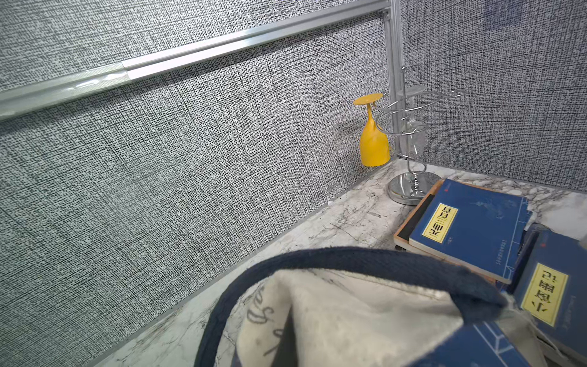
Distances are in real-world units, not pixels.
The distance of the spot at (305, 344) from the spot at (94, 324) is about 64 centimeters.
Along the depth axis, the spot at (274, 246) lies beyond the spot at (65, 229) by 20 centimeters.
Seen from the camera, the spot at (96, 142) lies at a depth of 39 centimeters.
In camera coordinates, the spot at (94, 324) has a depth of 45 centimeters.
